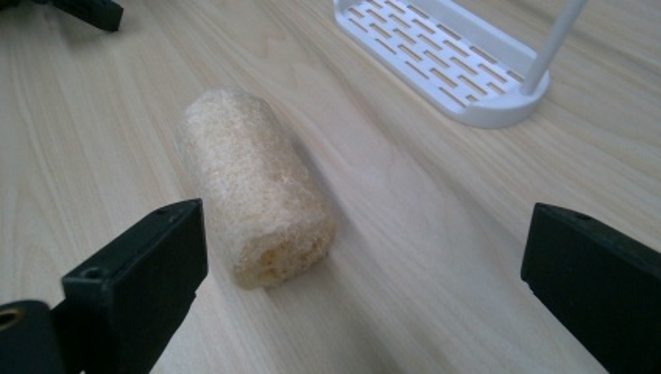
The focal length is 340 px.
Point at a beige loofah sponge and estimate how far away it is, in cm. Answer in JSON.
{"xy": [267, 212], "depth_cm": 12.2}
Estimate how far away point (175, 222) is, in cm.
7.3
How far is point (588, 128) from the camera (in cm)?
19.0
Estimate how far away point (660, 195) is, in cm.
16.6
